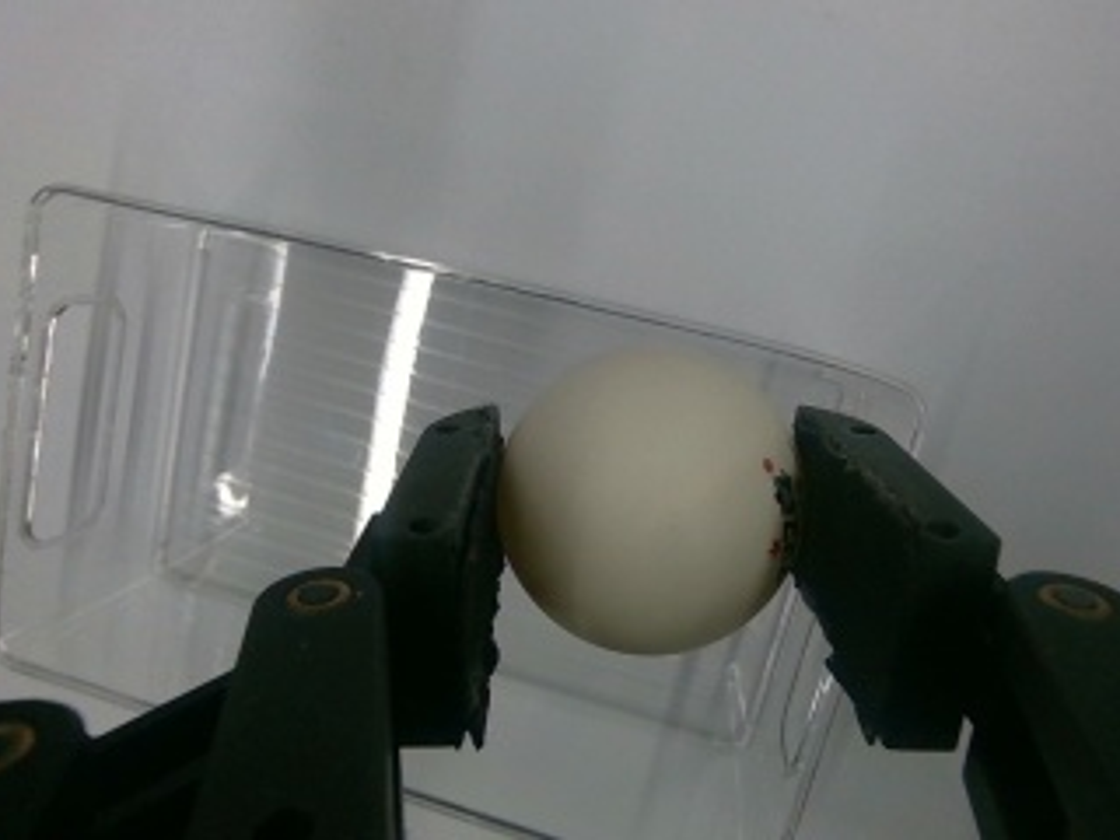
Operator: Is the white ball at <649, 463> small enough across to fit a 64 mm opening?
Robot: yes
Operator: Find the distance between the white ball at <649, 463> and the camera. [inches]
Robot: approx. 3.1 in
